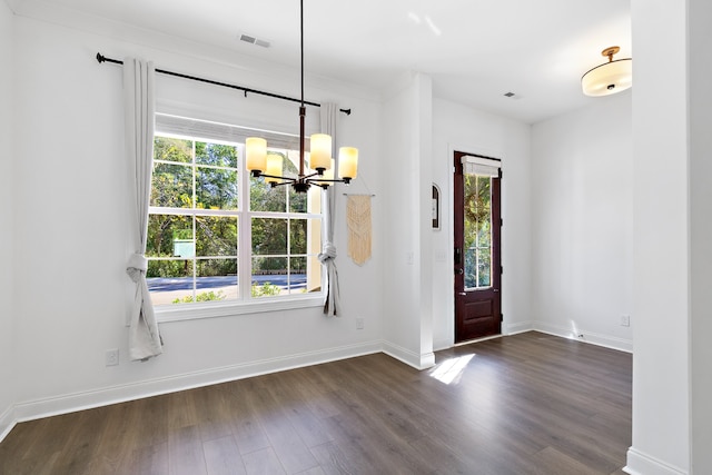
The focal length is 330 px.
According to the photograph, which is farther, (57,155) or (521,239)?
(521,239)

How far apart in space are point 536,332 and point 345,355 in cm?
294

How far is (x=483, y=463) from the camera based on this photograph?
1.97 meters

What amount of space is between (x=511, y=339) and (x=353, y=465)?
10.6ft

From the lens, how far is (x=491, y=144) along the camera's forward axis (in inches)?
182

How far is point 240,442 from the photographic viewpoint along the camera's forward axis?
7.17ft

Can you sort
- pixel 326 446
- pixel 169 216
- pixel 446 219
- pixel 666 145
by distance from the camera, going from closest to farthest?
pixel 666 145, pixel 326 446, pixel 169 216, pixel 446 219

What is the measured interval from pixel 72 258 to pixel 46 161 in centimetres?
75

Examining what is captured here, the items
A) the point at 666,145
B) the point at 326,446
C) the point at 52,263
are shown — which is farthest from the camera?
the point at 52,263

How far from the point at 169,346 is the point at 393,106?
337 cm

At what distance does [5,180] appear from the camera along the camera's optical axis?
229cm

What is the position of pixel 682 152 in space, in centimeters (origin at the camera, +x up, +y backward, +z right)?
(42, -165, 163)

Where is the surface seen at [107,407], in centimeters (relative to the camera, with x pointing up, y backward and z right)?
(-134, -261, -195)

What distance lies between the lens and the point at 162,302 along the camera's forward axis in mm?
2973

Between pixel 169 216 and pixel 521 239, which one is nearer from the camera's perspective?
pixel 169 216

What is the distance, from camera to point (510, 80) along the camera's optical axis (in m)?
3.68

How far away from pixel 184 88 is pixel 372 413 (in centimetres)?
319

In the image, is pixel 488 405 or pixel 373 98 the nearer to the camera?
pixel 488 405

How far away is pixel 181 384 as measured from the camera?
2932mm

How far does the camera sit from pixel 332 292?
11.7 ft

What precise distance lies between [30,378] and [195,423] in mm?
1272

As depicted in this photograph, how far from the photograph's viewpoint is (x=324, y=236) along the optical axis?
361 centimetres

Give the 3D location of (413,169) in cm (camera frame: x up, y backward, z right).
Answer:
(74, -359, 62)
